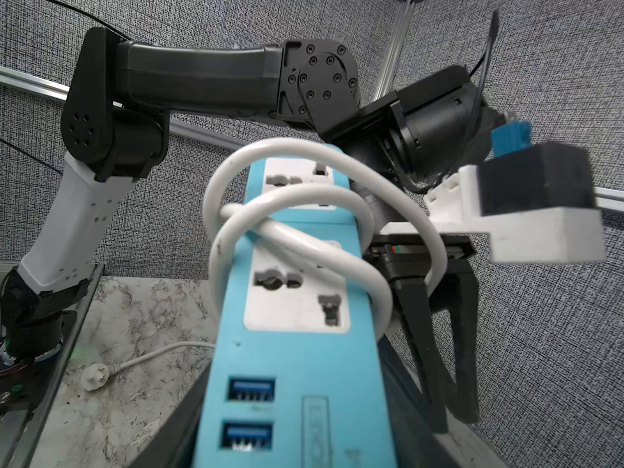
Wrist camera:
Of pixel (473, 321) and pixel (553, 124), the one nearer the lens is pixel (473, 321).
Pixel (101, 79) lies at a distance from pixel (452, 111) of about 306 mm.
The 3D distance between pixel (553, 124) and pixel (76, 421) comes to 952 mm.
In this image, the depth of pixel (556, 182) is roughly 103 mm.
